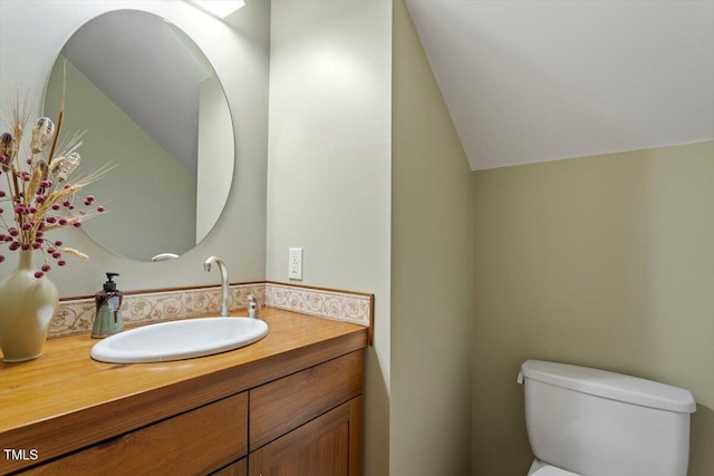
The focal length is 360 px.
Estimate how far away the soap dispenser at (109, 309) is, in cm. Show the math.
Edges: (113, 272), (106, 337)
Actual span ≈ 18.7 cm
Span in the image = √((113 - 106)² + (337 - 272)²) = 65 px
Distance = focal length × actual span / span in the image = 360 × 18.7 / 65 = 103.6 cm
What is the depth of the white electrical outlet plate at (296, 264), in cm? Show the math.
Edges: (295, 247), (295, 280)
Actual span ≈ 13.2 cm
Span in the image = 280 - 247 = 33 px
Distance = focal length × actual span / span in the image = 360 × 13.2 / 33 = 144.0 cm
